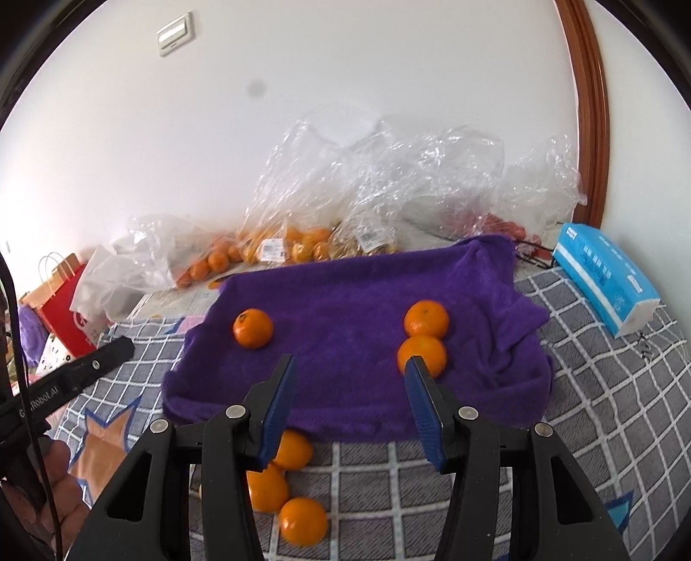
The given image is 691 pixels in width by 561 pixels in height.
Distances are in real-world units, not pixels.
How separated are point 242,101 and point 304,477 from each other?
1.741ft

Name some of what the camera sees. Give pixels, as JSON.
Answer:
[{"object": "blue tissue pack", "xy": [605, 280]}]

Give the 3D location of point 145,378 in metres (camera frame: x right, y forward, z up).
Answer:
(-0.264, 0.254, -0.109)

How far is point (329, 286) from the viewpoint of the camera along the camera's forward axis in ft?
1.083

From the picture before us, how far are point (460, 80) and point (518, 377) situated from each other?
17.78 inches

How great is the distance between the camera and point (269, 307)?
320 mm

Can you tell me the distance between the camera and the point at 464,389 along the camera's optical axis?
194 mm

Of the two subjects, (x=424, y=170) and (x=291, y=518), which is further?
(x=424, y=170)

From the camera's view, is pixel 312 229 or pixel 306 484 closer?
pixel 306 484

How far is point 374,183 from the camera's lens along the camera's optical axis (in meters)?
0.345

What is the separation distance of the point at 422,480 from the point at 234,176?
52.4 cm

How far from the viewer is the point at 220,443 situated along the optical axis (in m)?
0.058

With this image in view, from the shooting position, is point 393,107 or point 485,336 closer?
point 485,336

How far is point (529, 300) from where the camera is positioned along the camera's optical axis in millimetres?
205

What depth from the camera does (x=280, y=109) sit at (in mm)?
360

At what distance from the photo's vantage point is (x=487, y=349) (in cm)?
21.6

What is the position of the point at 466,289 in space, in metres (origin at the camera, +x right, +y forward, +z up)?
(0.132, 0.284, 0.005)

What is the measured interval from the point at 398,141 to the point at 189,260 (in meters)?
0.392
